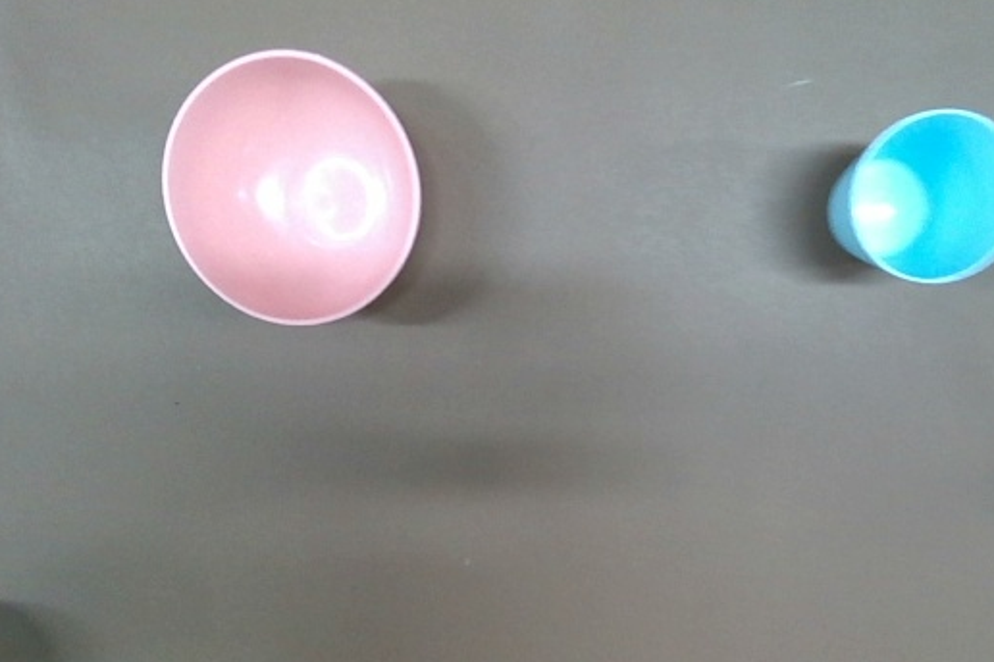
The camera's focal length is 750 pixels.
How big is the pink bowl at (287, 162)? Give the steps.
True size ≈ 13.1 cm
Edges: (194, 90), (387, 284)
Size in the image = √((387 − 194)² + (284 − 90)²) = 274 px
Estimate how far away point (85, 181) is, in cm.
43.2
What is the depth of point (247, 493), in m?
0.468
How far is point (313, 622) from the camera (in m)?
0.485
